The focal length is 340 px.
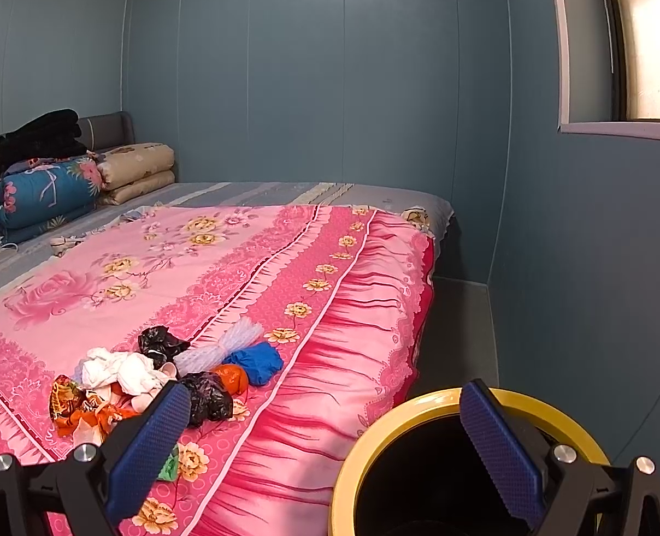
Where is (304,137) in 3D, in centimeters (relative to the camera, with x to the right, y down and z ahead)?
(-14.4, -74.1, 179.8)

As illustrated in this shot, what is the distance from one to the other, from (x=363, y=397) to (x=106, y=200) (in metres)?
1.93

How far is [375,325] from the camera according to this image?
55.8 cm

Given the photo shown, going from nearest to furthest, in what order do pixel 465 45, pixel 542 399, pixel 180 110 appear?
pixel 542 399
pixel 465 45
pixel 180 110

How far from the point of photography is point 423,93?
148.7 cm

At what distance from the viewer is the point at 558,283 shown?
2.210 ft

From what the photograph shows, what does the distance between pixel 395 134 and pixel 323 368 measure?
1476mm

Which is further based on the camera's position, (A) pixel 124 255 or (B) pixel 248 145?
(B) pixel 248 145

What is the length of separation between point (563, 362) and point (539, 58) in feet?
3.26

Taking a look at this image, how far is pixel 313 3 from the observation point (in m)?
1.45

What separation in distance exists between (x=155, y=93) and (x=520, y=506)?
8.922 feet

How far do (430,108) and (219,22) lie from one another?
143.7 cm

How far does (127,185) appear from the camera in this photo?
1.71 m

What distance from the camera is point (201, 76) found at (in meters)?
1.84

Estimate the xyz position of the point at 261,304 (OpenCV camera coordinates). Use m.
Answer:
(-0.129, 0.069, 0.624)

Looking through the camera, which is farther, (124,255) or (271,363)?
(124,255)

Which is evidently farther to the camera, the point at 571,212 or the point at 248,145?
the point at 248,145

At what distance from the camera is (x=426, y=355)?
3.991ft

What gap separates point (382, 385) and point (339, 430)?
0.12m

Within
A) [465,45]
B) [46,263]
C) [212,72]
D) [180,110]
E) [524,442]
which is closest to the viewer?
[524,442]

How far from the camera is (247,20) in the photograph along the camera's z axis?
1.60 meters

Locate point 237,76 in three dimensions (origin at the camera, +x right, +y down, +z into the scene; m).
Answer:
(-0.560, -1.183, 1.769)

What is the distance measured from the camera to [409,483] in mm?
296
